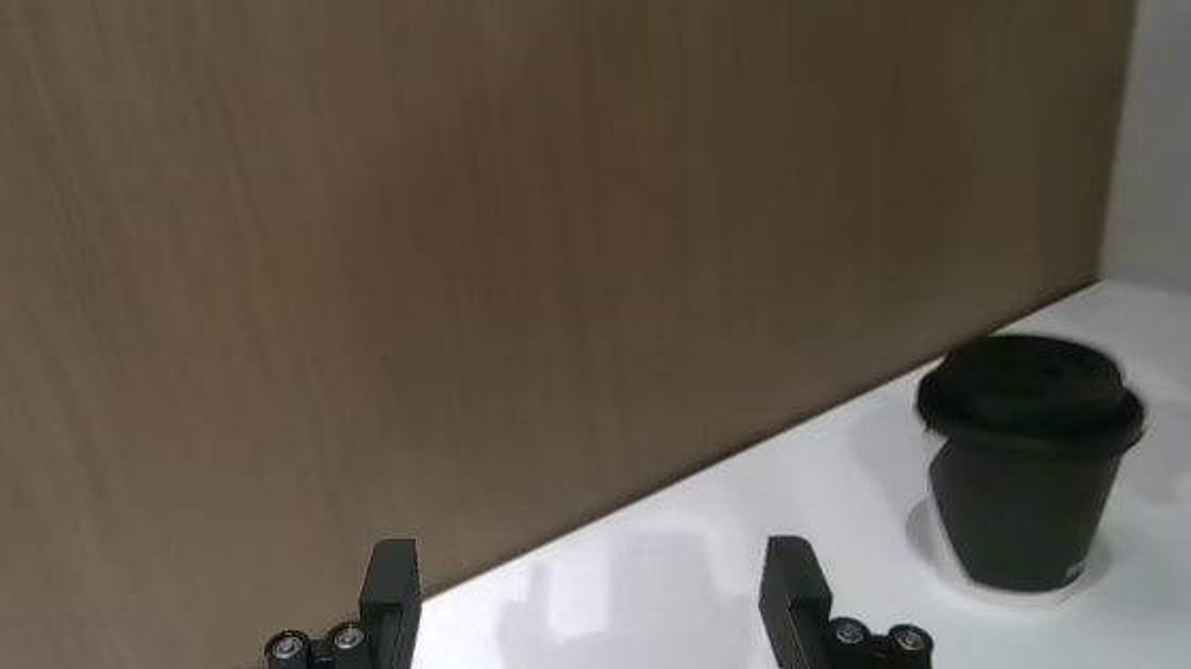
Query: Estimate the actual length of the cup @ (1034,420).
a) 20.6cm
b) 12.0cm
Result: b) 12.0cm
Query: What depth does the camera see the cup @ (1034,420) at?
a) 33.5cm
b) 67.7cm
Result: a) 33.5cm
